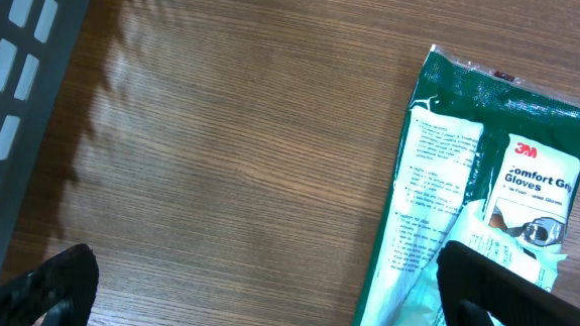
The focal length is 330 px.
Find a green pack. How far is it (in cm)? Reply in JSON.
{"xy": [492, 149], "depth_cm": 22.9}
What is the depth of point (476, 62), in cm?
24.8
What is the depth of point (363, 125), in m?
0.24
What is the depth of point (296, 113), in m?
0.24
